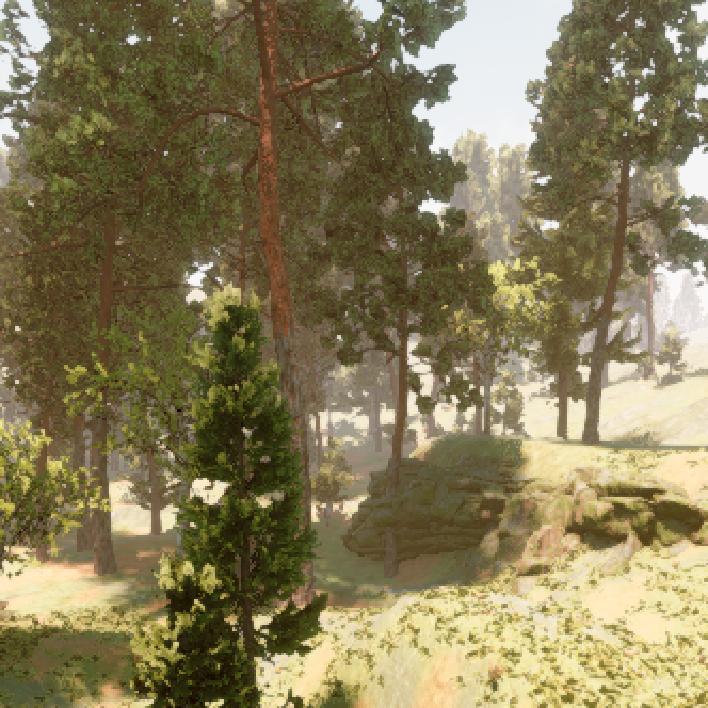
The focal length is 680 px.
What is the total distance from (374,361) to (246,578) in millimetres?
55534

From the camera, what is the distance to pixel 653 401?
68.9m

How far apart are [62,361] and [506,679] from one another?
3663 cm

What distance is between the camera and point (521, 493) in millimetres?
37604

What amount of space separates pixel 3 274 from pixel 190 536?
46.6m

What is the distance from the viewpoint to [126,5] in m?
37.7

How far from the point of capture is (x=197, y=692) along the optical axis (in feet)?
58.8

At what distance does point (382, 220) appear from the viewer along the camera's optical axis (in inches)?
1640

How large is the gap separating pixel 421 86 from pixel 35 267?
26733 millimetres

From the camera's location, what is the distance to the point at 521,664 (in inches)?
762

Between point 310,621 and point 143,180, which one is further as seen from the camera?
point 143,180

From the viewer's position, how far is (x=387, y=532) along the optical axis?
1672 inches

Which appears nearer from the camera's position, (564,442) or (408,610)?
(408,610)

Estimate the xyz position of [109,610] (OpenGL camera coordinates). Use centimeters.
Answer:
(-1326, -1397, -3455)

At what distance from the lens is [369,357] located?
7525 cm

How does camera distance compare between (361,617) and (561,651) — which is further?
(361,617)

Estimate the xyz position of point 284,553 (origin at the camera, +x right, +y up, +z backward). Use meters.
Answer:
(-2.23, -6.41, -20.88)

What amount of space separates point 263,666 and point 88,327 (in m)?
28.3

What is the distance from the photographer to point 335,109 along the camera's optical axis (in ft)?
150

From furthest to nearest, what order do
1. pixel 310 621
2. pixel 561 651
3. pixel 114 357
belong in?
pixel 114 357 → pixel 310 621 → pixel 561 651

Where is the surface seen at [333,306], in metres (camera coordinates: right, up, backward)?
(-1.32, 2.52, -40.83)

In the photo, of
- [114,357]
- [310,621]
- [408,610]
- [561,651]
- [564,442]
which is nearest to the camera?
[561,651]

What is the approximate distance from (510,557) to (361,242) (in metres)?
18.9
